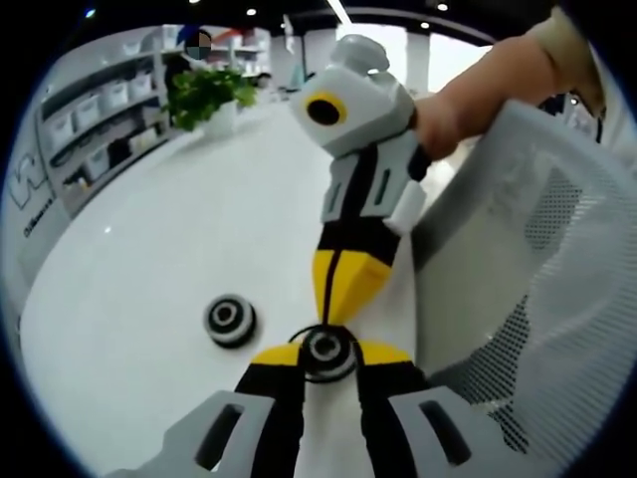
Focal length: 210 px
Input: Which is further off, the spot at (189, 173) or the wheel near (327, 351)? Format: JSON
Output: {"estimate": "spot at (189, 173)"}
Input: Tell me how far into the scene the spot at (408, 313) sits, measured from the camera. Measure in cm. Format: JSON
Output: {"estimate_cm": 16.0}
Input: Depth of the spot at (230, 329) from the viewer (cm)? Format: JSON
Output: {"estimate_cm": 13.5}
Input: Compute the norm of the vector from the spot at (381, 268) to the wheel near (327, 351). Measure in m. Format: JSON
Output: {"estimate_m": 0.064}
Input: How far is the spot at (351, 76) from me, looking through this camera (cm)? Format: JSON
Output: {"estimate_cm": 9.5}
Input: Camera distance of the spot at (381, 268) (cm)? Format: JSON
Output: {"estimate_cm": 11.7}
